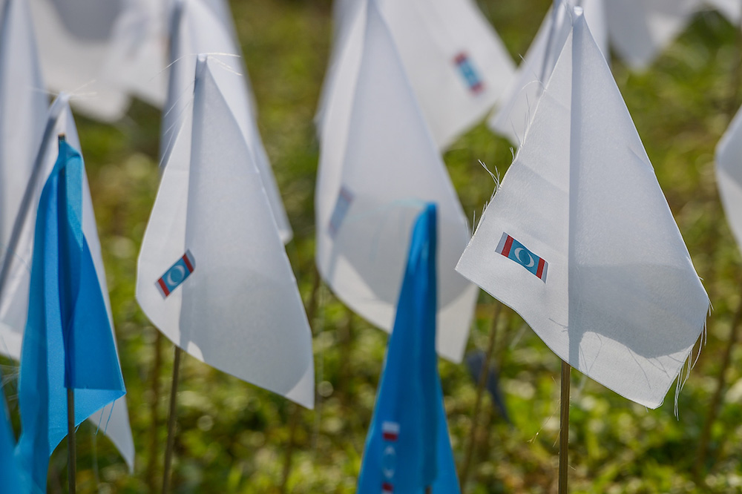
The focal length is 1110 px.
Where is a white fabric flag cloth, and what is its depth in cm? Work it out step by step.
Position in the image: (591, 237)
Endpoints: (576, 9), (635, 400)
Apparent span = √((635 - 576)² + (400 - 9)²) = 395 px
True span ≈ 24.6 cm
Depth = focal length × true span / apparent span = 1110 × 24.6 / 395 = 69.1 cm
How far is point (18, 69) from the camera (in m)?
0.889
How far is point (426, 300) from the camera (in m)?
0.735
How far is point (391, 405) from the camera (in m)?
0.742
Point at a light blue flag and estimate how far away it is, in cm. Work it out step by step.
Position in the image: (63, 325)
Endpoints: (45, 489), (69, 147)
Apparent span = √((69 - 45)² + (489 - 147)²) = 343 px
True span ≈ 22.4 cm
Depth = focal length × true span / apparent span = 1110 × 22.4 / 343 = 72.5 cm
